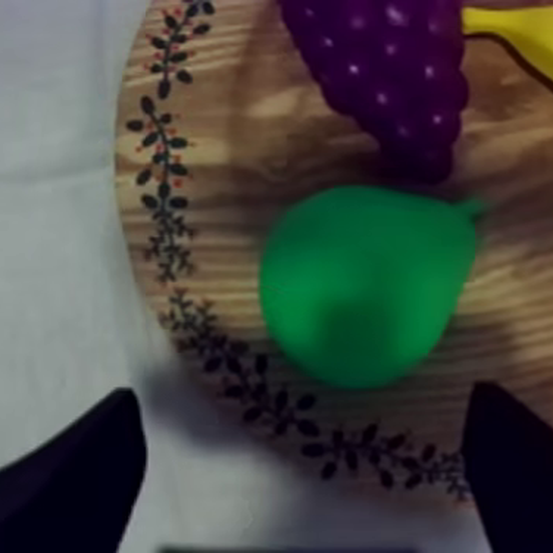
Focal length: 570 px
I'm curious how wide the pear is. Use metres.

0.063m

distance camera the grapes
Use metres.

0.182m

